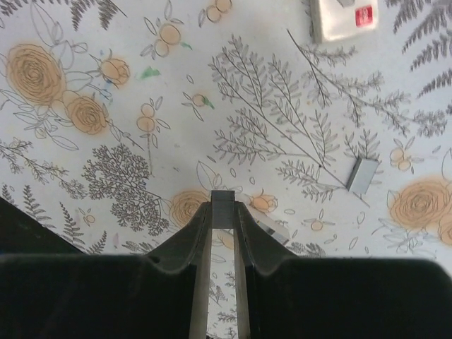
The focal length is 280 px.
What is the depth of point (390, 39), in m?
0.161
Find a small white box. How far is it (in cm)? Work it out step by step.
Position in the image: (337, 19)
Edges: (313, 21), (378, 21)
Size in pixels = 378 - 313 = 65 px
True size ~ 3.3 cm
Depth = focal length * true size / size in pixels = 280 * 3.3 / 65 = 14.2 cm
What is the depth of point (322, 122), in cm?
18.4
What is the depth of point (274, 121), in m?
0.187
